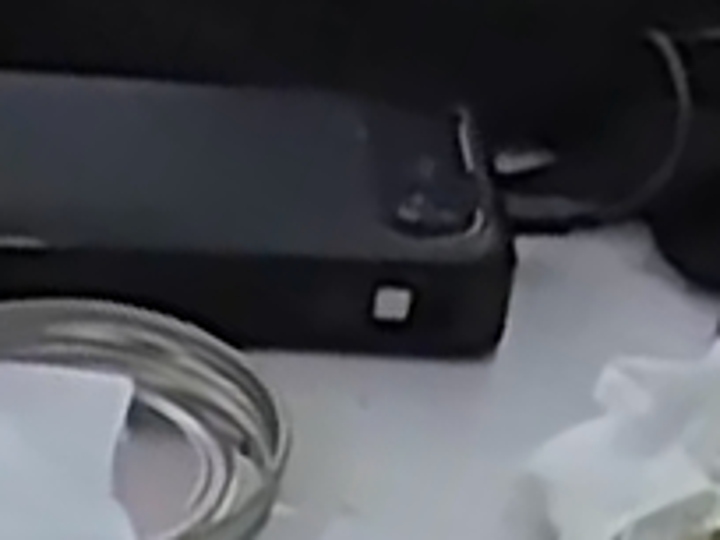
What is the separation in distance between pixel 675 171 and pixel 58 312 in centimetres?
14.3

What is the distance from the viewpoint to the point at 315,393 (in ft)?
1.486

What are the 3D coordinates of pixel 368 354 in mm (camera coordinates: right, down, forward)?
(2, 17, 468)

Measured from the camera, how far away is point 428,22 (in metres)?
0.584

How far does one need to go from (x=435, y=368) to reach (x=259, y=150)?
60 mm

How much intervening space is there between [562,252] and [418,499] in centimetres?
8.5

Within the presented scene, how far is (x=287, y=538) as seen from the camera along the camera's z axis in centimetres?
41.8

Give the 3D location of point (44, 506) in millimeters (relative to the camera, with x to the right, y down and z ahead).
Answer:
(-55, 41, 397)

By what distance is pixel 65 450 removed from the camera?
411 millimetres

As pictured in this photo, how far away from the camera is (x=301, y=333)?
46.7 cm

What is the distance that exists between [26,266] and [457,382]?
0.295 ft

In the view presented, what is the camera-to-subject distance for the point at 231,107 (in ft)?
1.647

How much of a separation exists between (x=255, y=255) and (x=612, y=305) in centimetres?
8.3

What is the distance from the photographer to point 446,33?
0.583 meters

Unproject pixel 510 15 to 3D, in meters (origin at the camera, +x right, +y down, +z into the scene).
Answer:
(0.037, -0.063, 0.582)

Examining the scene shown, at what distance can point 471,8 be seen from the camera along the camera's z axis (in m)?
0.583

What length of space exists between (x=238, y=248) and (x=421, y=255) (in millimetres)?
36

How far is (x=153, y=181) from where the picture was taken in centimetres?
47.1
